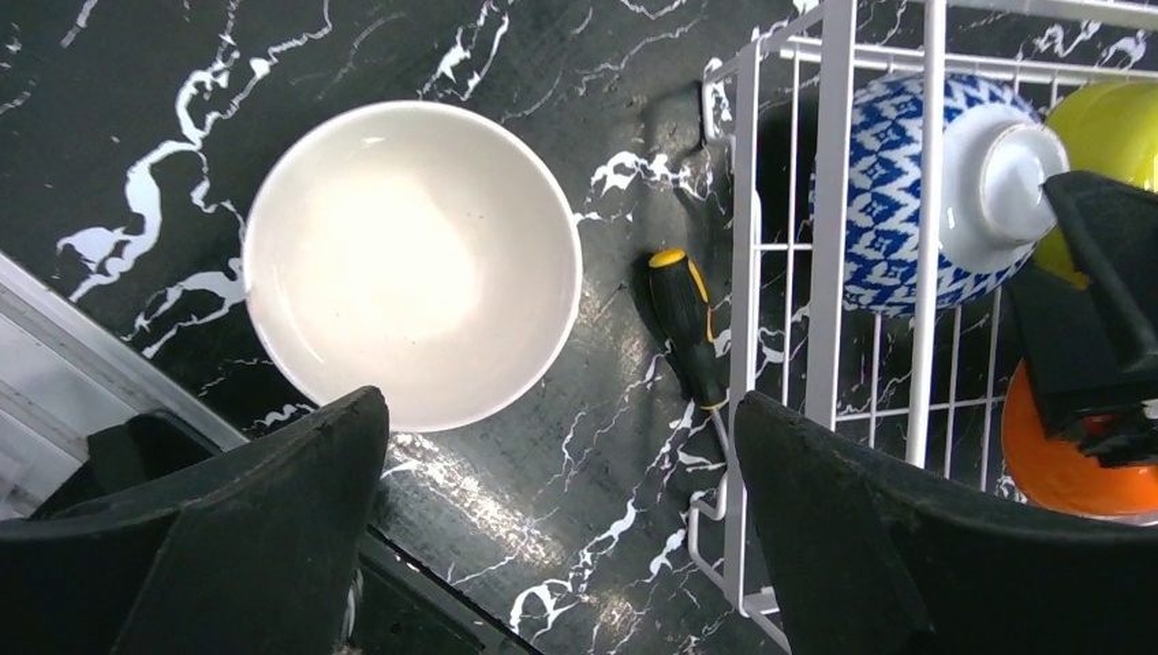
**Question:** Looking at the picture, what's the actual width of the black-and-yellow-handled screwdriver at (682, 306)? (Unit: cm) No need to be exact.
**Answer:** Close to 2 cm.

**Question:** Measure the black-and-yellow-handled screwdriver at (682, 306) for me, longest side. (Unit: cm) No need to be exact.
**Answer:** Around 9 cm, longest side.

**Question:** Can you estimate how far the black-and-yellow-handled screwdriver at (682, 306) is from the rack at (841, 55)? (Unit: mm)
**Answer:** About 124 mm apart.

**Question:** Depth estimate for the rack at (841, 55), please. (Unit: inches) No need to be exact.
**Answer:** The depth is 8 in.

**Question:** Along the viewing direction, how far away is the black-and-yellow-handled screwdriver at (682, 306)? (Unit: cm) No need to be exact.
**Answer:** The black-and-yellow-handled screwdriver at (682, 306) sits about 28 cm away.

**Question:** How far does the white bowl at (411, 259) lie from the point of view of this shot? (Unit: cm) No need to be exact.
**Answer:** I'd say 26 cm.

